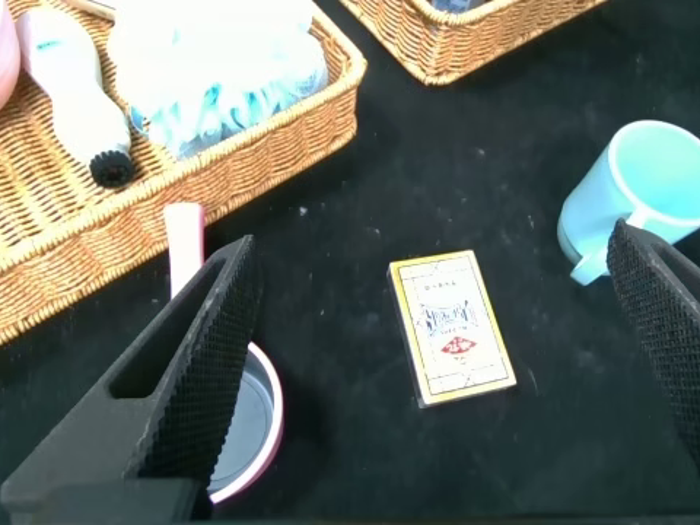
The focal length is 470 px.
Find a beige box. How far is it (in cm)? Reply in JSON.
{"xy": [449, 325], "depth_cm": 30.9}
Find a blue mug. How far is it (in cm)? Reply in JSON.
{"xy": [654, 183], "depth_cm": 33.4}
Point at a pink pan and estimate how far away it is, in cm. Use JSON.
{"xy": [248, 438], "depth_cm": 27.9}
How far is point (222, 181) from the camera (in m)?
0.310
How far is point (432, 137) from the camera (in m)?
0.404
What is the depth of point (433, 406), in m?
0.300
